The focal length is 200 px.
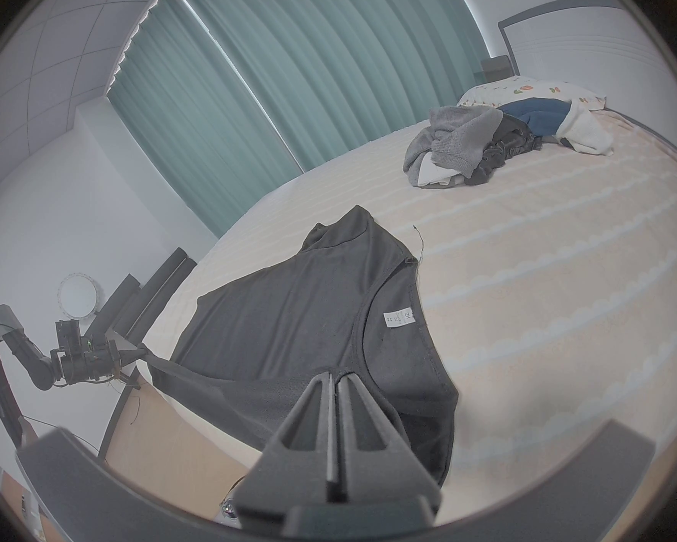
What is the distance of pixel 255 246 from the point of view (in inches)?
25.46

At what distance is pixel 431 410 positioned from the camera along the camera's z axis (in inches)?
4.92

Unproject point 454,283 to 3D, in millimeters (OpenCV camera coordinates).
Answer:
(133, 14, 209)

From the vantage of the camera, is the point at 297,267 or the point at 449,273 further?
the point at 297,267

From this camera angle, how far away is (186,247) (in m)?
2.044

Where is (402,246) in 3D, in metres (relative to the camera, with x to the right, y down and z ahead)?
(0.095, -0.036, 0.284)

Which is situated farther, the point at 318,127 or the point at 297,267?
the point at 318,127

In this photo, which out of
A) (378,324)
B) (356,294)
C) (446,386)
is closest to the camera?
(446,386)

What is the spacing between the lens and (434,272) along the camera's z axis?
233mm

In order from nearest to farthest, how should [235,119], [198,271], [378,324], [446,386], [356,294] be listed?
[446,386] < [378,324] < [356,294] < [198,271] < [235,119]

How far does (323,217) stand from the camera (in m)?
0.520

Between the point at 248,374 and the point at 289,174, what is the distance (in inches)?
69.08

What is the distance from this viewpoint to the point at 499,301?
16.7 cm

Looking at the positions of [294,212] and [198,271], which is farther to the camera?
[198,271]

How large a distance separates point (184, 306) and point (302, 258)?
571 millimetres

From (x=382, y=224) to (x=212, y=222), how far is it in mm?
2581

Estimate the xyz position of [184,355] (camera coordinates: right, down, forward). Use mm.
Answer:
(-362, 200, 370)

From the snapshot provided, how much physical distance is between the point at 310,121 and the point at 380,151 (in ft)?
2.955

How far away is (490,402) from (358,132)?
167.0cm

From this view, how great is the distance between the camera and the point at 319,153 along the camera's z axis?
4.852ft

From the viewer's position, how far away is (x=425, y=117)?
116.3 centimetres

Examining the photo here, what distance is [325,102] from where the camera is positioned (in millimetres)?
1192

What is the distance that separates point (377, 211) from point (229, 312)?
0.391m
